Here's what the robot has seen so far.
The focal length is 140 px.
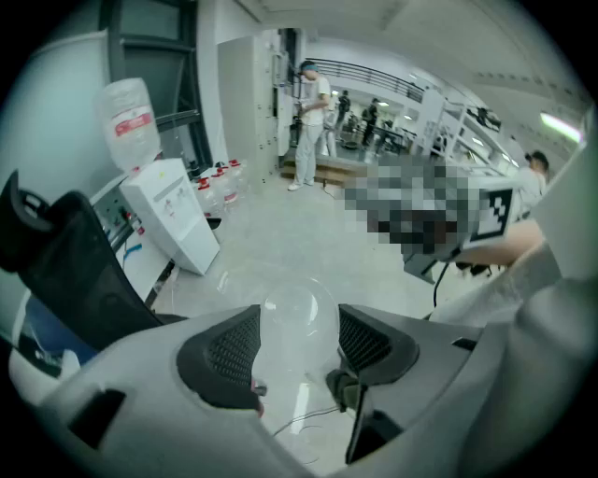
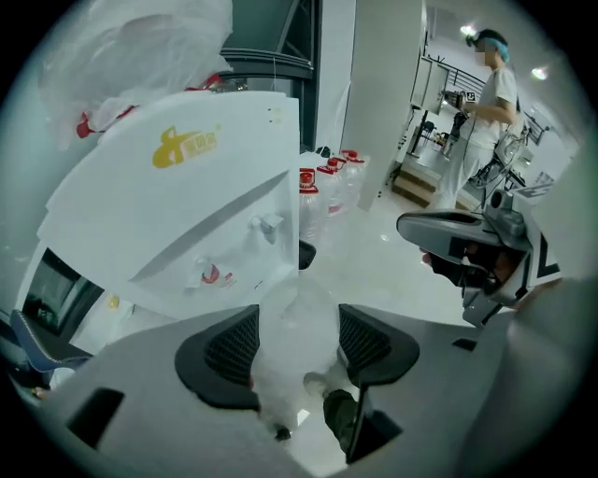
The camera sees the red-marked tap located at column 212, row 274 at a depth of 0.16 m.
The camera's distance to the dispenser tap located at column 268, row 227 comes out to 0.20 m.
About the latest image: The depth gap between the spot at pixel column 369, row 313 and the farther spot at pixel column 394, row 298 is 0.67 m.
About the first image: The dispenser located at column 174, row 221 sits 0.68 m from the camera.
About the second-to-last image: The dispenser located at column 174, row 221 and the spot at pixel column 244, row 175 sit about 1.13 m from each other.
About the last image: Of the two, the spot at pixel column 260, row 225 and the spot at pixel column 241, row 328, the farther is the spot at pixel column 260, row 225.
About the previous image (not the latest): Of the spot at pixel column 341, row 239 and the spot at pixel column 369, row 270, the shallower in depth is the spot at pixel column 369, row 270.
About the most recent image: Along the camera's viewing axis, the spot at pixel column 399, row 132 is 0.68 m out.
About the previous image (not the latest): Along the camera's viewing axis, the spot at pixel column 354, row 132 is 3.67 m out.
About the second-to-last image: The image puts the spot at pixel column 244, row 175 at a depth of 1.58 m.
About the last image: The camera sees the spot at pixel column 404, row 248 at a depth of 0.98 m.
